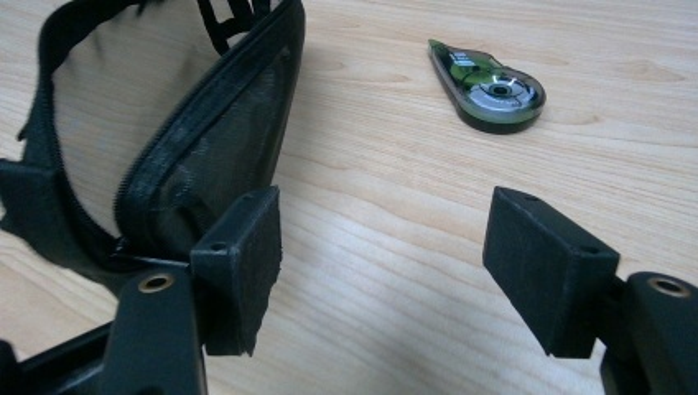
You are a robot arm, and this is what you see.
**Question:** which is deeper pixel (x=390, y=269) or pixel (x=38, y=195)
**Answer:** pixel (x=390, y=269)

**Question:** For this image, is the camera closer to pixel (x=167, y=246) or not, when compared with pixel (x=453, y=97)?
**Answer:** Yes

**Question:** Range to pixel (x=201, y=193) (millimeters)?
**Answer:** 98

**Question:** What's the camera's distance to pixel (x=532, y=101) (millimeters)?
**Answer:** 198

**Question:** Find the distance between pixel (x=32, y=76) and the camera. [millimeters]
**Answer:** 281

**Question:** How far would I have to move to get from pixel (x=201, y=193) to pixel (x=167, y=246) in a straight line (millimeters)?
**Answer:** 16

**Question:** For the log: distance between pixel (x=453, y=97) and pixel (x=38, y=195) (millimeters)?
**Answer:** 209

